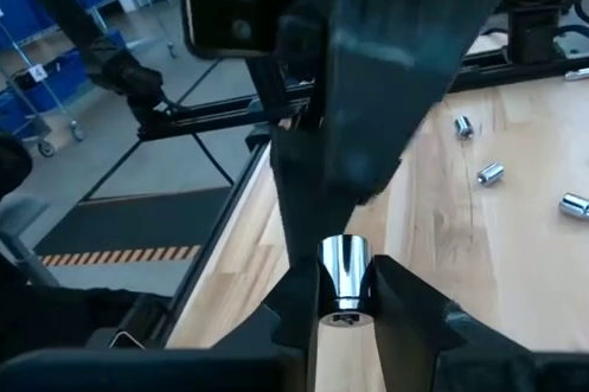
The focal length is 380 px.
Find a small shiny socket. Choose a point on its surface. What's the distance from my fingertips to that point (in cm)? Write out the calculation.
Where the fingertips would meet: pixel (347, 269), depth ≈ 10.9 cm
Small shiny socket: pixel (344, 249), depth ≈ 9.9 cm
Forward = object depth − fingertip depth = 9.9 − 10.9 = -1.0 cm
Right of the fingertips ≈ -0.2 cm
Down from the fingertips ≈ -0.7 cm
Distance = √(forward² + right² + down²) = √((-1.0)² + (-0.2)² + (-0.7)²) = 1.2 cm
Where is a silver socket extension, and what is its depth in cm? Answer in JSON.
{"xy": [575, 205], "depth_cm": 30.7}
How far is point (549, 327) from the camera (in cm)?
25.4
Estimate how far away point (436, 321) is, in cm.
6.8
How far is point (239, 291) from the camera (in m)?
0.355
